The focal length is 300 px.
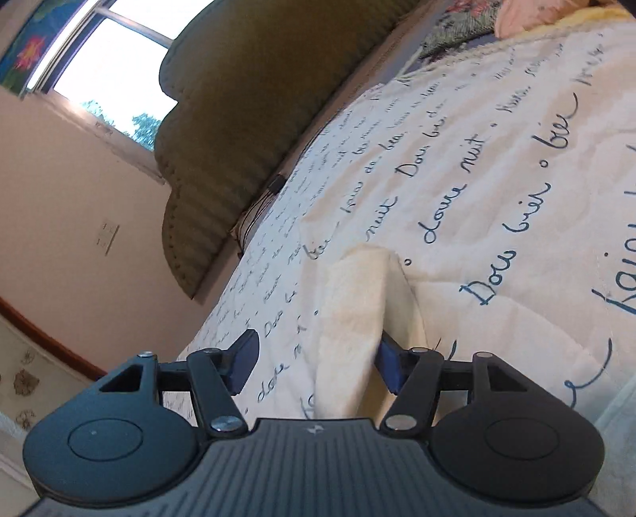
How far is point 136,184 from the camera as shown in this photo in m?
1.140

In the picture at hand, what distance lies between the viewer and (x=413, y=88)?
326 mm

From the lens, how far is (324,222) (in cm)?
30.2

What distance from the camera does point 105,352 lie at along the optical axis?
130.4 cm

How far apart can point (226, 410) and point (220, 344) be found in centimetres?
37.0

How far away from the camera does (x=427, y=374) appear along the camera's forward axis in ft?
0.248

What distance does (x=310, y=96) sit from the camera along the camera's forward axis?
117.3 centimetres

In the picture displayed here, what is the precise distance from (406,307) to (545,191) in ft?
0.298

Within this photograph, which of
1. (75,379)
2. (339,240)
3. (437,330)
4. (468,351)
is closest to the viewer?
(468,351)

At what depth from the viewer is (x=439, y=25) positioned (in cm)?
49.0

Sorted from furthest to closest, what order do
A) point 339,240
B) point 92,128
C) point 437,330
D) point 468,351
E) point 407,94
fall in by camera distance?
point 92,128, point 407,94, point 339,240, point 437,330, point 468,351

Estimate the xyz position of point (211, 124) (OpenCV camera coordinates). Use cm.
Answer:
(-44.7, -60.6, 110.3)

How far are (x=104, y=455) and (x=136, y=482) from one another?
11 mm

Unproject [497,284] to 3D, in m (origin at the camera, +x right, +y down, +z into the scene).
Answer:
(0.079, 0.007, 0.112)

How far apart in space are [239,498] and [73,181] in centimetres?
159.3

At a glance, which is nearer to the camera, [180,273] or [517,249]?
[517,249]

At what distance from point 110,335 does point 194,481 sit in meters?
1.690

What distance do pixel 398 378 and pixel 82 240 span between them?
1.573m

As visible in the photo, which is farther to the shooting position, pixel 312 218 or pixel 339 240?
pixel 312 218

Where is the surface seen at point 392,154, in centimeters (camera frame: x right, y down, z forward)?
(7.1, -10.6, 25.9)

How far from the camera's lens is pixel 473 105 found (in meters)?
0.191

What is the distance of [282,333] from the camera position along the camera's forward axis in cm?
25.1

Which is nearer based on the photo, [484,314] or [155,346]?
[484,314]
